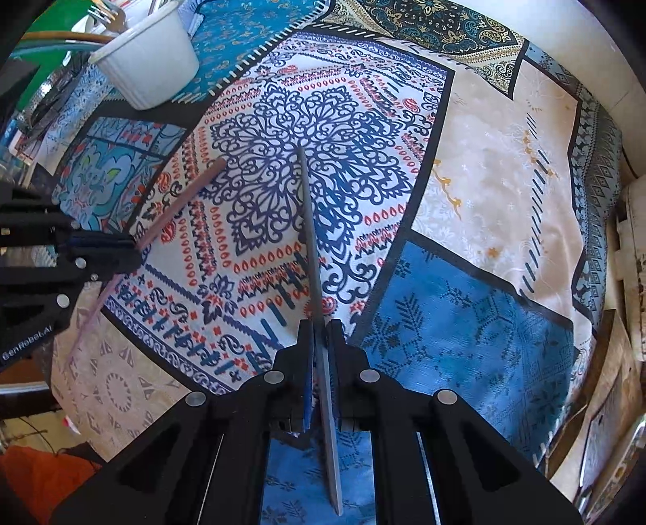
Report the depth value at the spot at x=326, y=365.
12.1 centimeters
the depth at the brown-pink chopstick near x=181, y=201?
14.3 centimeters
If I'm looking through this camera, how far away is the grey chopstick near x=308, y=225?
13.3 centimeters
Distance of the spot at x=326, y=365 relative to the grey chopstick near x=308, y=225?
7.4 centimeters
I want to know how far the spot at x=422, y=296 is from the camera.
12.7 centimeters
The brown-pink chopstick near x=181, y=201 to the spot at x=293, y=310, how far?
10.1 centimeters
